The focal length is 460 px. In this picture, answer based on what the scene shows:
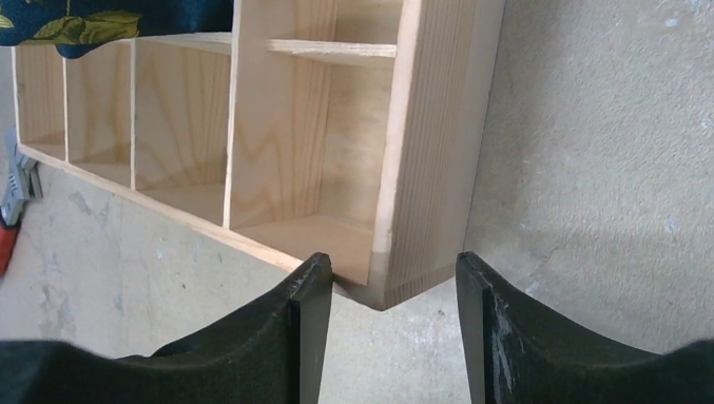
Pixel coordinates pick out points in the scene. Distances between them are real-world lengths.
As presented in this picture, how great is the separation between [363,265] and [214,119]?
0.377 ft

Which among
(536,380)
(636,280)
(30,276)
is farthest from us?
(30,276)

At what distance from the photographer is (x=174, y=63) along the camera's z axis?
211 millimetres

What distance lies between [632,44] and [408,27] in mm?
72

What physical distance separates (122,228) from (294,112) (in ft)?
0.776

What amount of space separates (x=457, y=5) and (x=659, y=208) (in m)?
0.089

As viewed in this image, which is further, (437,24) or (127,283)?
(127,283)

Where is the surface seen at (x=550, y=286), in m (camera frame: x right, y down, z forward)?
(0.070, 0.031, 0.159)

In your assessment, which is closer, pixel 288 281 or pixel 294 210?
pixel 288 281

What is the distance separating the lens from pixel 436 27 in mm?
131

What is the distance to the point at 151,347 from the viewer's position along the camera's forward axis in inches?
14.03

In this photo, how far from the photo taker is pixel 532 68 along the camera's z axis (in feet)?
0.514

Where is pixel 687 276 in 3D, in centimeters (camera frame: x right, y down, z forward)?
(10.2, 2.3, 13.1)

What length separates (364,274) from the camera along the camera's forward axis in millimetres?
150

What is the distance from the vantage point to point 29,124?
27.1cm

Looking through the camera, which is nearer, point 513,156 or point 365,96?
point 513,156

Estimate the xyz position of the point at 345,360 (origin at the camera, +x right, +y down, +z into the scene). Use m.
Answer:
(-0.005, 0.079, 0.229)

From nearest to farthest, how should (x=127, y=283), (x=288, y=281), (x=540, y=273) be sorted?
(x=288, y=281)
(x=540, y=273)
(x=127, y=283)

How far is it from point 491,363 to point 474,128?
0.095 metres

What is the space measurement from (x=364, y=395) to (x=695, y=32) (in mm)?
199

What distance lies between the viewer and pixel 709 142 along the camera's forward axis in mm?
125

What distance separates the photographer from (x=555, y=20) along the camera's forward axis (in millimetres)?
150

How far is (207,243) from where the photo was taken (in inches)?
11.58
